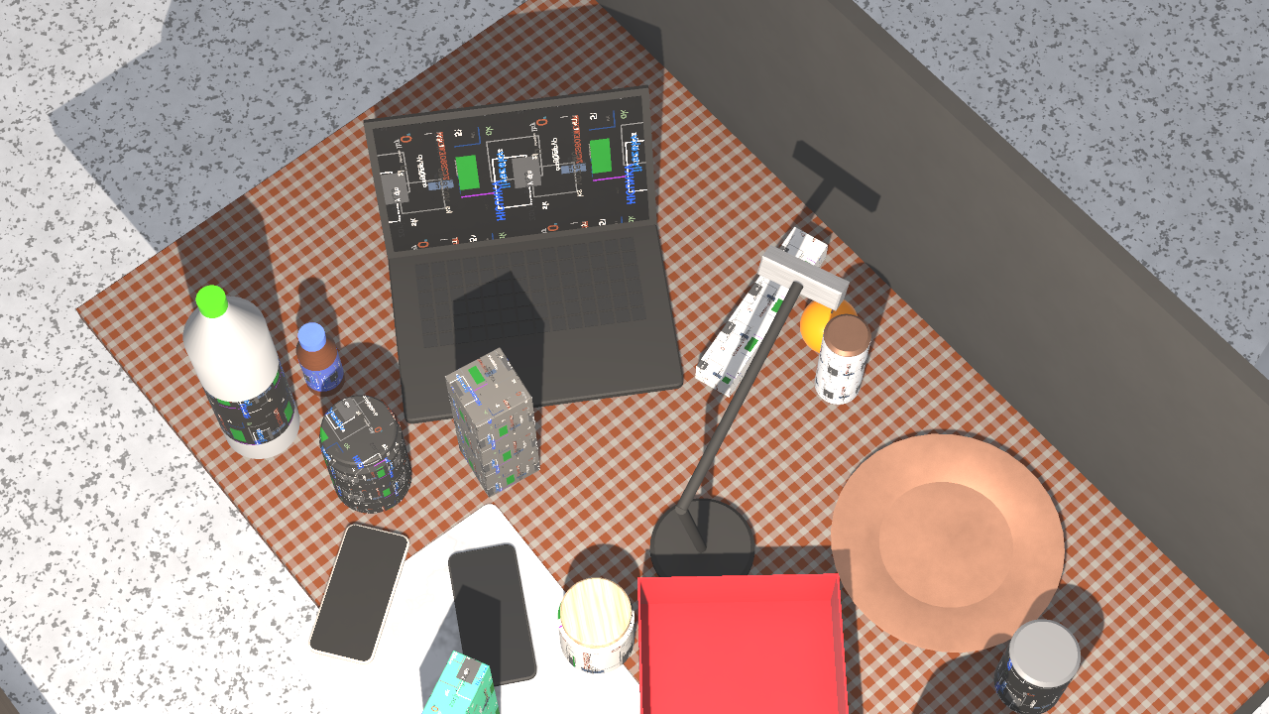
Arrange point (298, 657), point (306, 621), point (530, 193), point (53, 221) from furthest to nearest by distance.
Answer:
point (53, 221)
point (306, 621)
point (530, 193)
point (298, 657)

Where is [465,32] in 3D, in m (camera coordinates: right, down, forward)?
(-0.294, -0.564, 3.504)

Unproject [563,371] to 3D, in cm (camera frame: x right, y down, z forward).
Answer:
(-8.2, 1.7, 234.8)

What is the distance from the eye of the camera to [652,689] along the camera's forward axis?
2185 mm

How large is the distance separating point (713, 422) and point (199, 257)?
0.652 m

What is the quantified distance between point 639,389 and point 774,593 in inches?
11.67

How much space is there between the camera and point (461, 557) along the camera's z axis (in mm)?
2247

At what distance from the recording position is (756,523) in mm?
2277

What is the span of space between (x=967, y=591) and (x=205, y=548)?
1.329 m

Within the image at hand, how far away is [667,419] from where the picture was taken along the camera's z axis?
7.655 feet

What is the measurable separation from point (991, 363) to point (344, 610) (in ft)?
2.570

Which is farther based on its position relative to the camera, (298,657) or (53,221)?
(53,221)

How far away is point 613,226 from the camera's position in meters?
2.428

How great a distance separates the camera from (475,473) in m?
2.294

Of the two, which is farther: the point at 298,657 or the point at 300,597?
the point at 300,597

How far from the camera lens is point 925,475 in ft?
7.528

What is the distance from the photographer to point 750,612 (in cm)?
222.4
